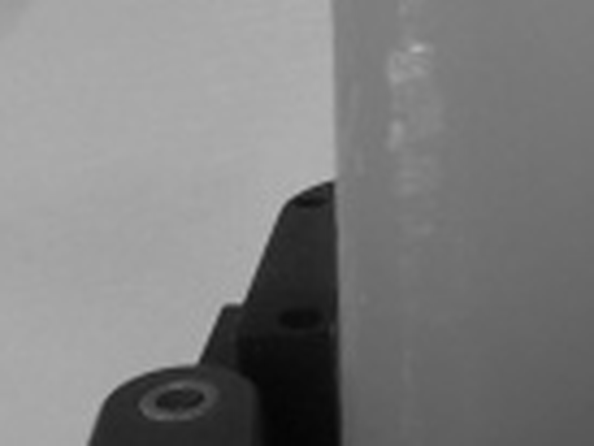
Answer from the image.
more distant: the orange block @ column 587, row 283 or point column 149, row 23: point column 149, row 23
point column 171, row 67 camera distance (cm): 20.1
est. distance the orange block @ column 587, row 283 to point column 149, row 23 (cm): 15.2
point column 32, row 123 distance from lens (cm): 20.2
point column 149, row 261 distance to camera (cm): 19.5
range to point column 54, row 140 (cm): 20.1
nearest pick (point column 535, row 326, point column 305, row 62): point column 535, row 326
